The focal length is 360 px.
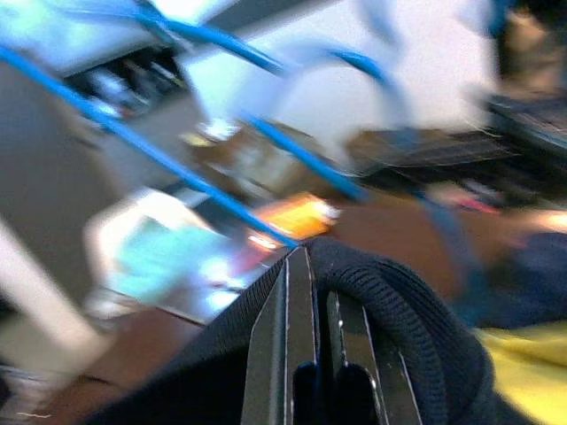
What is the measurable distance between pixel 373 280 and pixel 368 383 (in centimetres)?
2.1

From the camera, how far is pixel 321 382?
62 mm

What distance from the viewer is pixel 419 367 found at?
0.216 feet

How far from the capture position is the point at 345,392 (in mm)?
61

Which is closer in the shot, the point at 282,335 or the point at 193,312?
the point at 282,335

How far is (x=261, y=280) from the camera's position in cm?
10.1

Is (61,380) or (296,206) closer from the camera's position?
(61,380)

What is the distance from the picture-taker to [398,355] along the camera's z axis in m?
0.064

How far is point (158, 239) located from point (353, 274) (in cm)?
92.1

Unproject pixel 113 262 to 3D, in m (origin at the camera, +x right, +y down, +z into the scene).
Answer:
(-0.419, 0.121, 0.879)

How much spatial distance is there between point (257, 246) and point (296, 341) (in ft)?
2.009

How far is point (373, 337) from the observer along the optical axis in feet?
0.217

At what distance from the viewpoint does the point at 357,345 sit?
63 mm

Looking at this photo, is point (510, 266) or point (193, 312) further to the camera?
point (193, 312)

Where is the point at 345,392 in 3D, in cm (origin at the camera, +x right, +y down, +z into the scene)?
(1.0, 3.0, 6.1)

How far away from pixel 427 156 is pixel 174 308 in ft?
1.662

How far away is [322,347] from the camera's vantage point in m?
0.069

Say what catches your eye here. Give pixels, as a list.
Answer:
- hanger [159,159]
- ribbed dark hem [399,310]
